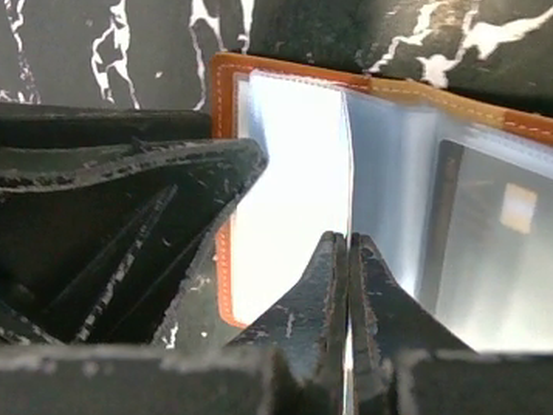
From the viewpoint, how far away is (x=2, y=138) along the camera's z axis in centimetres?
16.3

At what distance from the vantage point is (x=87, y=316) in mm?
153

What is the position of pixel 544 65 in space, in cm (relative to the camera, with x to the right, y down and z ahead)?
(6.7, -3.6, 14.4)

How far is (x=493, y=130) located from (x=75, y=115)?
114 millimetres

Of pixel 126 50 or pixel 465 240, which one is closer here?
pixel 465 240

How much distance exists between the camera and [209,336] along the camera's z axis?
0.842ft

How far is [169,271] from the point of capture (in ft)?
0.584

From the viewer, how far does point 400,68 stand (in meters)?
0.167

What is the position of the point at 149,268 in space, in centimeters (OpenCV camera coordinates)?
(-3.4, 1.6, 17.3)

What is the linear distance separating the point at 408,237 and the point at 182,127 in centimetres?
8.0

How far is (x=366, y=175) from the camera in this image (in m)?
0.174

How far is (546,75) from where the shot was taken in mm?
144

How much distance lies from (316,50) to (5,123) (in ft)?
0.282

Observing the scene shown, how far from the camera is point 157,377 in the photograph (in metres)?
0.036

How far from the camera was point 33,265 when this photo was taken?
148 mm

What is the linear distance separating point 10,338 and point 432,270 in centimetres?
11.0

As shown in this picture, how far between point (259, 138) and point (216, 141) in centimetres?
2.3

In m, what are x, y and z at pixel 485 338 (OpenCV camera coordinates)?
(0.060, 0.038, 0.169)

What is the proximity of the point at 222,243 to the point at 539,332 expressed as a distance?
0.378ft

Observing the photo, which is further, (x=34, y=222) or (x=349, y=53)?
(x=349, y=53)

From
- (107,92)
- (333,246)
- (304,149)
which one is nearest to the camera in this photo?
(333,246)

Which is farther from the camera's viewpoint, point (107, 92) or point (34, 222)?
point (107, 92)

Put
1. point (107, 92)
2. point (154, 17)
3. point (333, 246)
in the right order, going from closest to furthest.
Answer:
1. point (333, 246)
2. point (154, 17)
3. point (107, 92)
